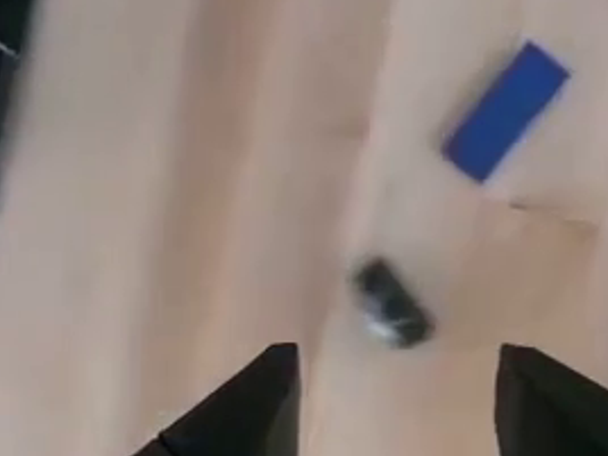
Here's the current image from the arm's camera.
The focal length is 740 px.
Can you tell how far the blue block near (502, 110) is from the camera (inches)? approximately 10 inches
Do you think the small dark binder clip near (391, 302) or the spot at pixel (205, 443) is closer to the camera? the spot at pixel (205, 443)
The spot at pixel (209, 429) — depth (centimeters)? approximately 8 centimeters
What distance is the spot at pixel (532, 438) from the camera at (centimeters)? approximately 9 centimeters
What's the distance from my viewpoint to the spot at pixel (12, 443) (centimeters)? approximately 29 centimeters
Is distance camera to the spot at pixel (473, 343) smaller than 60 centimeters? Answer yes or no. yes
